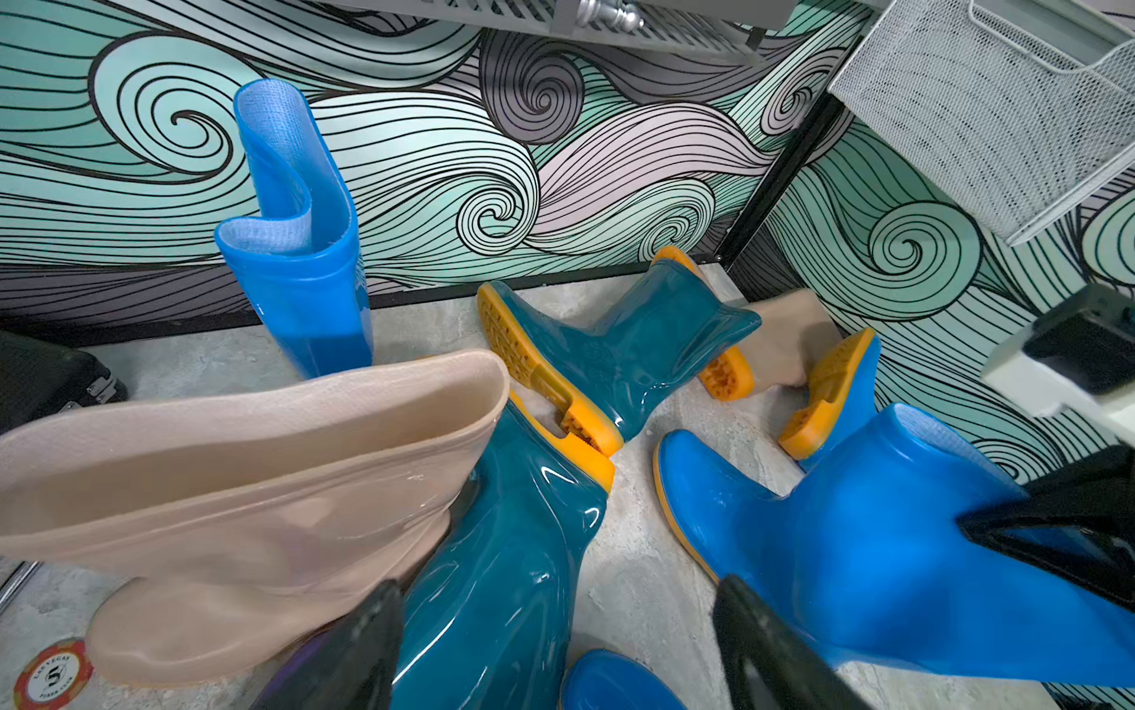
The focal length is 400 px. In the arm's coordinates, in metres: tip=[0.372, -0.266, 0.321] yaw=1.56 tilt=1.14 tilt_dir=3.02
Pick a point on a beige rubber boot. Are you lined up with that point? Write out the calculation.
Beige rubber boot: pixel (246, 491)
Going straight down, the gripper lands at: (482, 656)
Offset right in the image ≈ -0.097 m
Offset up in the image ≈ 0.032 m
Image right, in the arm's axes = (cos(yaw), sin(yaw)) = (cos(1.56), sin(1.56)) = (0.011, 1.000)
Image up, in the arm's axes = (-sin(yaw), cos(yaw)) = (-1.000, 0.011)
Move = offset right × image right + offset up × image up = -0.097 × (0.011, 1.000) + 0.032 × (-1.000, 0.011) = (-0.033, -0.097) m
Target = tip + move = (0.372, -0.266) + (-0.033, -0.097) = (0.339, -0.363) m
Distance to move = √((-0.033)² + (-0.097)²) = 0.102 m
Lined up (within 0.02 m)? 0.102 ≥ 0.02, so no
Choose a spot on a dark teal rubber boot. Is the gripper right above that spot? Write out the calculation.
Dark teal rubber boot: pixel (510, 554)
Going straight down, the gripper lands at: (482, 656)
Offset right in the image ≈ 0.014 m
Offset up in the image ≈ 0.065 m
Image right, in the arm's axes = (cos(yaw), sin(yaw)) = (cos(1.56), sin(1.56)) = (0.011, 1.000)
Image up, in the arm's axes = (-sin(yaw), cos(yaw)) = (-1.000, 0.011)
Move = offset right × image right + offset up × image up = 0.014 × (0.011, 1.000) + 0.065 × (-1.000, 0.011) = (-0.065, 0.015) m
Target = tip + move = (0.372, -0.266) + (-0.065, 0.015) = (0.307, -0.251) m
Distance to move = √((-0.065)² + 0.015²) = 0.067 m
Lined up (within 0.02 m)? 0.067 ≥ 0.02, so no
